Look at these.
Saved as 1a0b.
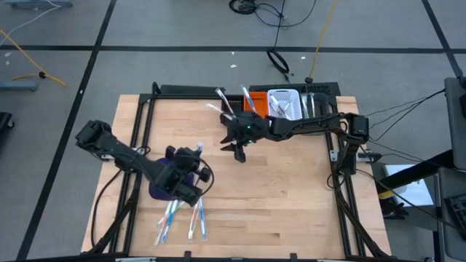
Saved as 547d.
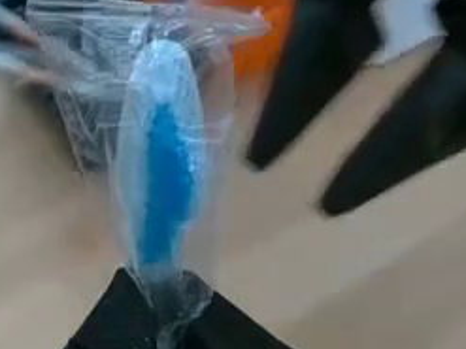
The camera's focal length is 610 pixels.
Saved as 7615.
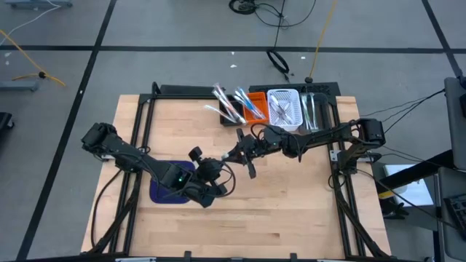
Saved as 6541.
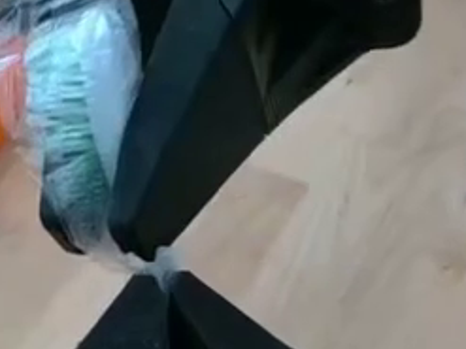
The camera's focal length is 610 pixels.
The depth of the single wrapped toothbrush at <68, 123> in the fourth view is 9.1 cm.
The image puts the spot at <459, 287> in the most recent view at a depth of 33.8 cm.
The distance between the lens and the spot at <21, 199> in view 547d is 36.2 cm.
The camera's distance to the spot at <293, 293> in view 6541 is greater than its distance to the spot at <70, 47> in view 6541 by 24.4 cm.
